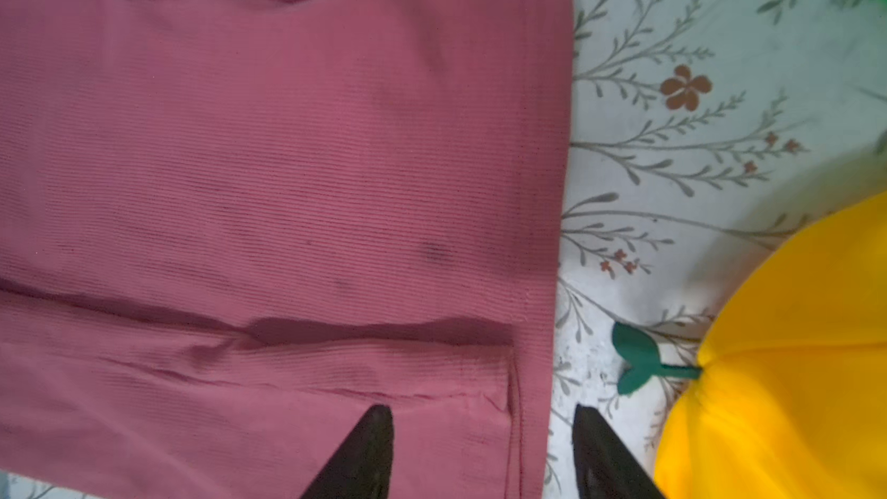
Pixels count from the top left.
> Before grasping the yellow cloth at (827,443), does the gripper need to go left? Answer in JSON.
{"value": false}
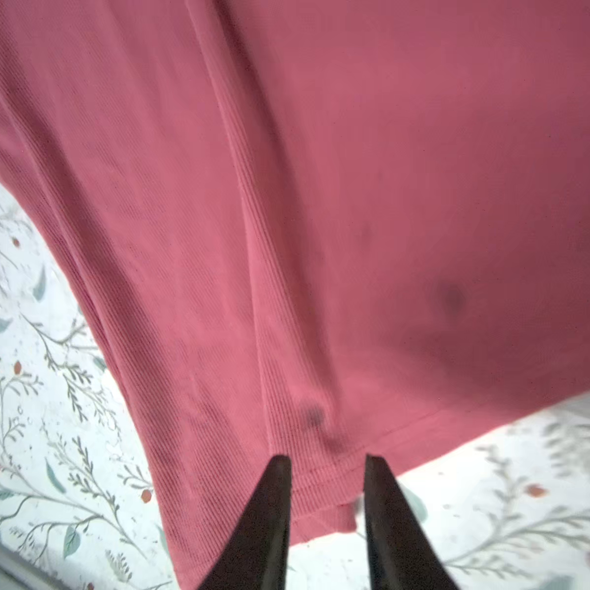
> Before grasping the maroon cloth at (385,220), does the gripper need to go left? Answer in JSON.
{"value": false}
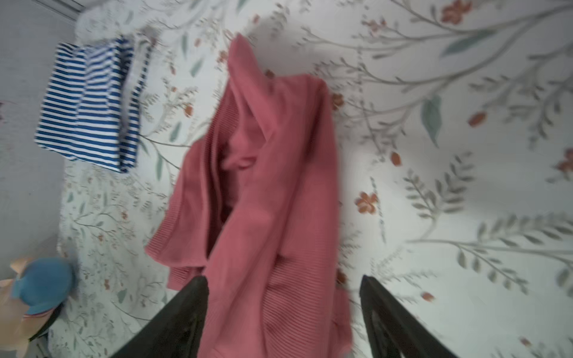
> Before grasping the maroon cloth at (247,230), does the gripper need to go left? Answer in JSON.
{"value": true}
